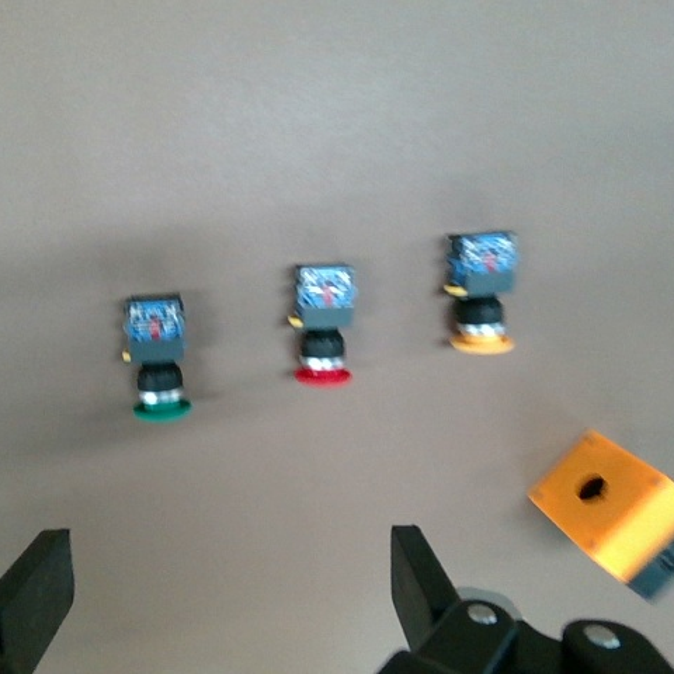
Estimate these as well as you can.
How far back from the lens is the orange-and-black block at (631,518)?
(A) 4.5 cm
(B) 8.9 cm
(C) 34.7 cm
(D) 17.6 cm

(C) 34.7 cm

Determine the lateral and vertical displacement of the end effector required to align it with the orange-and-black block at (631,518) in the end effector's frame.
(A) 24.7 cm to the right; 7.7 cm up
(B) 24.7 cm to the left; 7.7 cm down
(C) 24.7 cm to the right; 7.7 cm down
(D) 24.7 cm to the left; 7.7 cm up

(C) 24.7 cm to the right; 7.7 cm down

